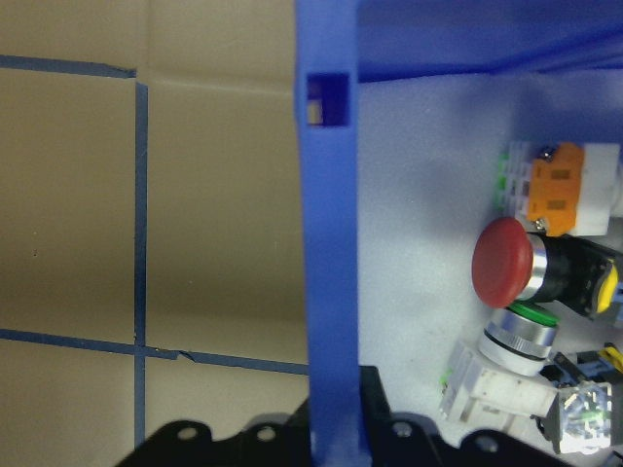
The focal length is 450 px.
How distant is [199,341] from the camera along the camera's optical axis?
398 millimetres

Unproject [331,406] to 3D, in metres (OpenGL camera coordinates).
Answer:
(0.004, -0.041, -0.106)

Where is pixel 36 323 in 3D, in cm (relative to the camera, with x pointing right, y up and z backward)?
(-25.1, -8.2, -40.4)

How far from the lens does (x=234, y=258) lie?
1.250ft

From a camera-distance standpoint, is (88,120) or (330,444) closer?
(330,444)

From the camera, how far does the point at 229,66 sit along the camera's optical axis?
0.35 metres

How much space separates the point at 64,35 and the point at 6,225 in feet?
0.55

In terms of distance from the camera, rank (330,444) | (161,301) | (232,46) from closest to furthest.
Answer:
(330,444), (232,46), (161,301)

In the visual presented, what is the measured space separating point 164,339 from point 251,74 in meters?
0.24

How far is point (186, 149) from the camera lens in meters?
0.37

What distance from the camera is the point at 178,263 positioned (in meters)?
0.39

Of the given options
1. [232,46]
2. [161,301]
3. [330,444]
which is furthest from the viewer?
[161,301]

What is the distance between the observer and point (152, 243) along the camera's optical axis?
15.07 inches

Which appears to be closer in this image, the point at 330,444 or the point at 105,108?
the point at 330,444

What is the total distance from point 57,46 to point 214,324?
26.0cm

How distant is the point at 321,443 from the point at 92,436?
406 millimetres

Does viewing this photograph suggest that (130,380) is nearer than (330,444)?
No

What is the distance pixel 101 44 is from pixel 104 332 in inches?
9.57

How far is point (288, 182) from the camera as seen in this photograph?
36.6cm

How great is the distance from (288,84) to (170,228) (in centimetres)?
15.3

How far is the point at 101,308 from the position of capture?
0.40m

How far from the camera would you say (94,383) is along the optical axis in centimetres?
41.2

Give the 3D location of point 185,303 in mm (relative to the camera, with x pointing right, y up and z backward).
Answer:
(-113, -61, -391)
